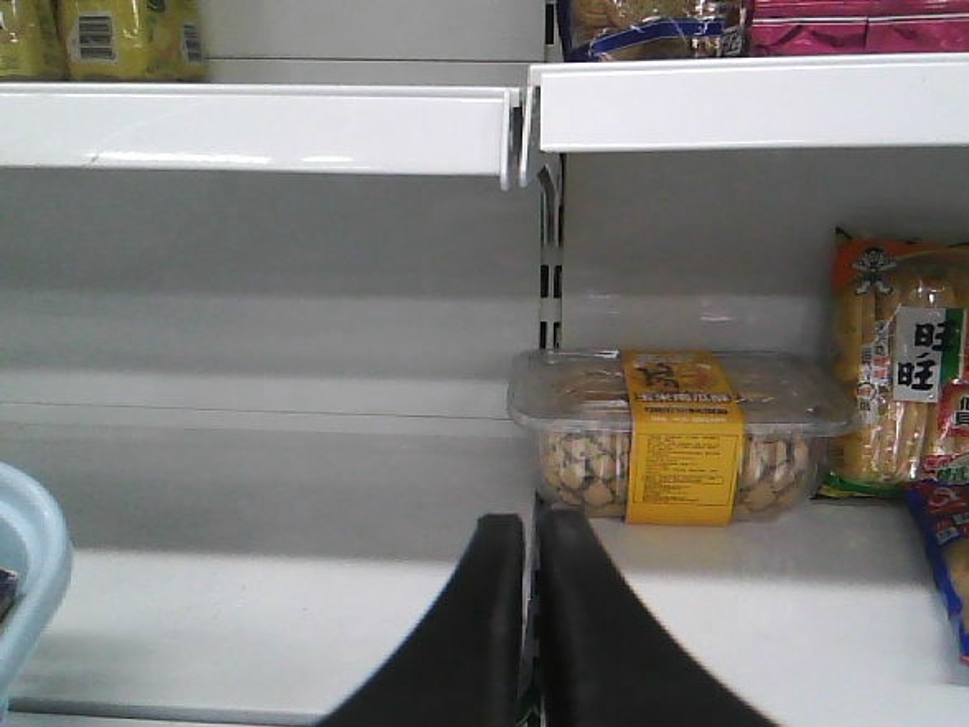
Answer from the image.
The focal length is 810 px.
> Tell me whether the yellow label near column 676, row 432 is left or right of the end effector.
Right.
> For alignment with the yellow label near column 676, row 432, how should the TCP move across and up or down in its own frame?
Right by 9.9 cm, down by 15.6 cm.
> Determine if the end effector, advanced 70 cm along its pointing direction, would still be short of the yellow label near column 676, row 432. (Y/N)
N.
